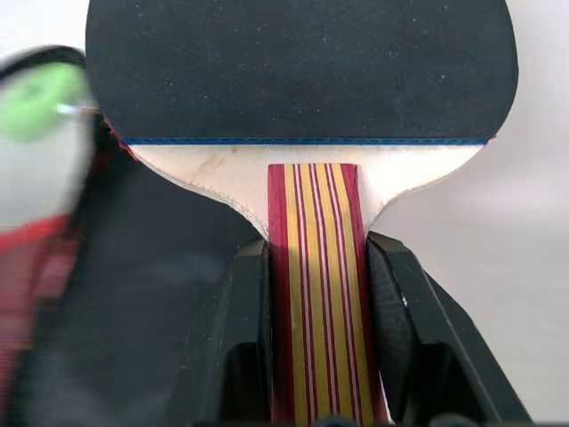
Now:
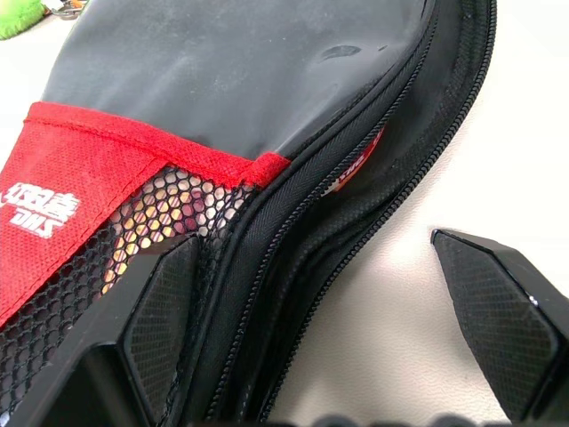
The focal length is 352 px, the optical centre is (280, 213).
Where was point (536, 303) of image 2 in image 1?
on the gripper
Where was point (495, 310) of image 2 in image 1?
on the gripper
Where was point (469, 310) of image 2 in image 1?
on the gripper
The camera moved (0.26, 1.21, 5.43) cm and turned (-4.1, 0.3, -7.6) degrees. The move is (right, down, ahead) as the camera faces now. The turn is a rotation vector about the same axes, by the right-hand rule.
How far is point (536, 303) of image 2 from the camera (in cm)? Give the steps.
Same point in image 1: it moves with the camera, so can't triangulate
Depth by eye ≈ 6.3 cm
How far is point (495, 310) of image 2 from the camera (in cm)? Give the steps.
Same point in image 1: it moves with the camera, so can't triangulate
Depth by eye ≈ 7.3 cm
